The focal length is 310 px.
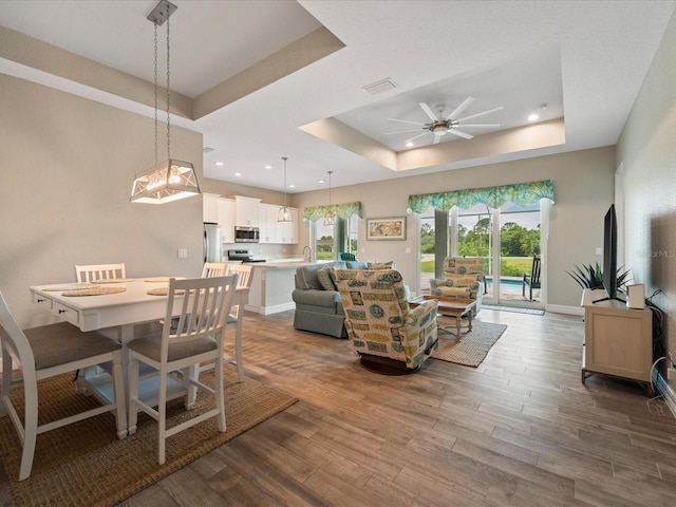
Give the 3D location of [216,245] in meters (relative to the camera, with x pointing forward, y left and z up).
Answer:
(6.18, 2.44, 0.16)

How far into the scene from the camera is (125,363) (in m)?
2.28

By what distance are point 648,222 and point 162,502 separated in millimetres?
4358

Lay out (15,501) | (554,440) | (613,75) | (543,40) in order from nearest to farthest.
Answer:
(15,501) → (554,440) → (543,40) → (613,75)

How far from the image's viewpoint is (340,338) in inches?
161

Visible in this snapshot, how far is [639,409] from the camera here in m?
2.29

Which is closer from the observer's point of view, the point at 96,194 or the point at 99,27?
the point at 99,27

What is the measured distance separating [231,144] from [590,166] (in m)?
5.89

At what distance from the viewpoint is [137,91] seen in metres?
3.41

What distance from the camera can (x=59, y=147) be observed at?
3141mm

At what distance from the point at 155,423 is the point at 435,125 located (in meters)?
4.49

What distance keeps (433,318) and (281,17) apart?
311 cm

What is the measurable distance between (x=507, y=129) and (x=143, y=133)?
5515 mm

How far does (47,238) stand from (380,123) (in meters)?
4.51

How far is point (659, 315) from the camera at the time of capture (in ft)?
8.45

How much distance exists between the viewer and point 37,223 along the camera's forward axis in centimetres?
303

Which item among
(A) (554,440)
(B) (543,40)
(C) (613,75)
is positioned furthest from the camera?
(C) (613,75)

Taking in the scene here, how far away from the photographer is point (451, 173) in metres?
6.48

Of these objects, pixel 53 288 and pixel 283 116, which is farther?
pixel 283 116

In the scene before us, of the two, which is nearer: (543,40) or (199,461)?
(199,461)

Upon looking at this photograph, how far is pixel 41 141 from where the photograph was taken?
9.96 feet

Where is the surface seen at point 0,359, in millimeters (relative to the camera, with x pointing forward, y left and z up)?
(2936, 3212, -1010)

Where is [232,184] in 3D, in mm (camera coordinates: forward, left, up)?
(7824, 2666, 1755)
